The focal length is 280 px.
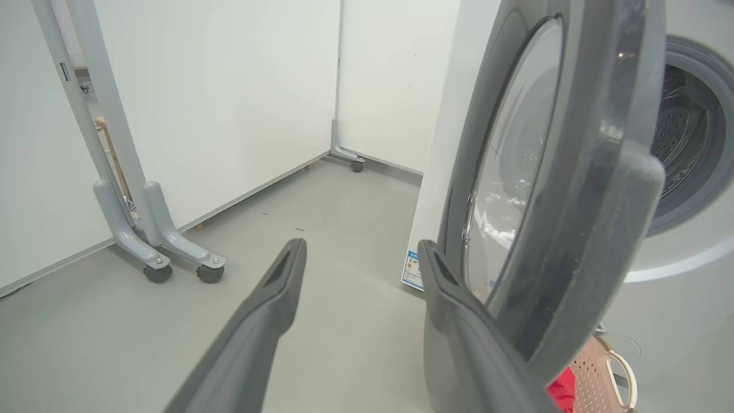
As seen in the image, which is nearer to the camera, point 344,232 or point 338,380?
point 338,380

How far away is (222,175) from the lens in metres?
0.720

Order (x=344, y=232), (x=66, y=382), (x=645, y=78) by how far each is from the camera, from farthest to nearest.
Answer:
(x=344, y=232) > (x=66, y=382) > (x=645, y=78)

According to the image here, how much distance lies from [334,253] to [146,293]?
1.384 feet

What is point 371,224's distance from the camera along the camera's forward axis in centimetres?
88.8

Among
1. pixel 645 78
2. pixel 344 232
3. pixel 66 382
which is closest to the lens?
pixel 645 78

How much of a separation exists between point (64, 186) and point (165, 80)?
281mm

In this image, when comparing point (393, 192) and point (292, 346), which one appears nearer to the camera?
point (292, 346)

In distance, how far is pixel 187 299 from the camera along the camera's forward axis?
58.1 cm

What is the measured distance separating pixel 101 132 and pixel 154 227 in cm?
21.0

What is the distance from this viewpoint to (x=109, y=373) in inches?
17.43

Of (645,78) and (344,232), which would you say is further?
(344,232)

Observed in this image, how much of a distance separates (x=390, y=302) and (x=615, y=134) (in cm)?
60.8

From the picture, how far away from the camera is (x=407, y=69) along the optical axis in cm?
89.3

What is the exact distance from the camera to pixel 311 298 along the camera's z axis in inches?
24.74

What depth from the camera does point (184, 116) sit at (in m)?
0.574

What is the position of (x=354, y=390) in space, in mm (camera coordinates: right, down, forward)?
(-20, 325, 474)

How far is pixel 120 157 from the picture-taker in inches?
19.70

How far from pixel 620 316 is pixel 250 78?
0.909 m

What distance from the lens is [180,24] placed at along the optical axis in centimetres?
50.3

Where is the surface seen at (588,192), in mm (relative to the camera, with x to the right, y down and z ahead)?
(82, -3, 102)

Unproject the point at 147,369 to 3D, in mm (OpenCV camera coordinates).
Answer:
(-371, 285, 459)

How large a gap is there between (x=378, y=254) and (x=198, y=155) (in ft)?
1.677
